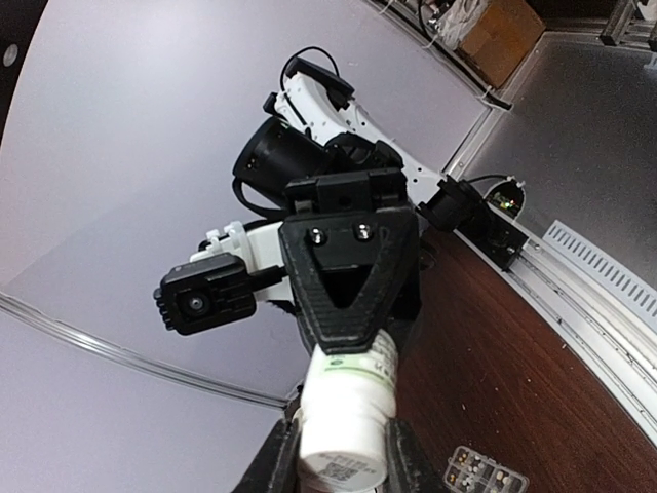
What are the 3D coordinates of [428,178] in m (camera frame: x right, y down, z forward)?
(0.135, -0.116, 0.495)

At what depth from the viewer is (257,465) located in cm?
6.7

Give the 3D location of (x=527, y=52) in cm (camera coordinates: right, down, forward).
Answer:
(43.4, -46.7, 61.9)

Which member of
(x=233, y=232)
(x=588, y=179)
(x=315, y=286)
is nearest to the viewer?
(x=315, y=286)

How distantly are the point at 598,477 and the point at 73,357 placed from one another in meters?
1.105

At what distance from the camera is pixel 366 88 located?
626 mm

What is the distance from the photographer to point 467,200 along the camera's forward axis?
0.497 meters

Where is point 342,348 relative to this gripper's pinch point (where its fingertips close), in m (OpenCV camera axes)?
(0.000, -0.025, 0.010)

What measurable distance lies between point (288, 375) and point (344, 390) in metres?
0.953

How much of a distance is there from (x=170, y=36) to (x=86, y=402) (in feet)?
2.730

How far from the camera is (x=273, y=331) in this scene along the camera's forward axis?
879 mm

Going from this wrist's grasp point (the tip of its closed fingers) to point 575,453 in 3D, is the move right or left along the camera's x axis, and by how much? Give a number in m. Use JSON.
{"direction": "right", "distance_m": 0.288}

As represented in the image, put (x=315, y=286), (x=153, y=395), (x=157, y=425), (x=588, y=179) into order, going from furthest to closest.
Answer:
(x=153, y=395) → (x=157, y=425) → (x=588, y=179) → (x=315, y=286)

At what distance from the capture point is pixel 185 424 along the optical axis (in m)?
0.774

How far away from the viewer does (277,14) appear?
51.7cm

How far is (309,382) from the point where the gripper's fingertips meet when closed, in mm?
19

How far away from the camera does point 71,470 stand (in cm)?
48.2

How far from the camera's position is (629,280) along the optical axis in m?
0.332

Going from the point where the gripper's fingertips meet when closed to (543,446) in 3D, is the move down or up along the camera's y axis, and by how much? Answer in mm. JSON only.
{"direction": "down", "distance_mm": 193}

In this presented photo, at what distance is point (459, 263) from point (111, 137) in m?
0.723

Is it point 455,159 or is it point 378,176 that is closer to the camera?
point 378,176

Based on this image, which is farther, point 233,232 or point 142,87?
point 142,87

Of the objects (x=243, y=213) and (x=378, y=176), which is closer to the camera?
(x=378, y=176)

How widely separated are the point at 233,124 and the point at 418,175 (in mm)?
362

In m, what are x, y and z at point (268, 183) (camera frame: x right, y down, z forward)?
(-0.050, -0.052, 0.238)

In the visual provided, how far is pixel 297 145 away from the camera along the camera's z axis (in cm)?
23.2

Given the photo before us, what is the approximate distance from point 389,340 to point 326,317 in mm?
23
